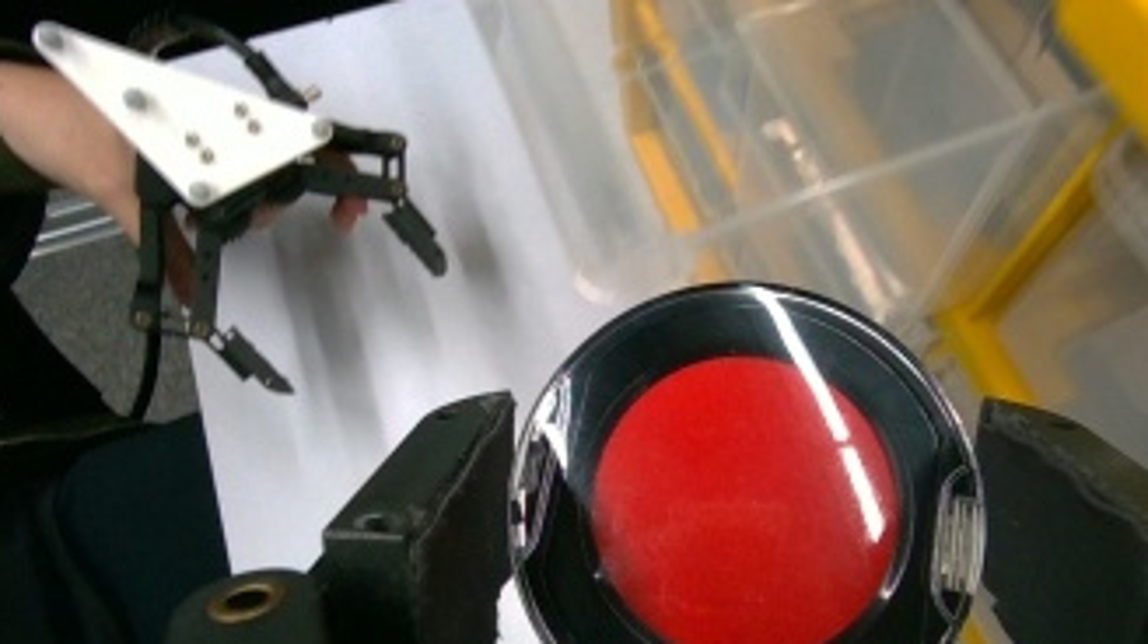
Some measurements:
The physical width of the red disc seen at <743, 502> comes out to 1.3 in.
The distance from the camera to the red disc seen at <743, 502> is 3.3 in.
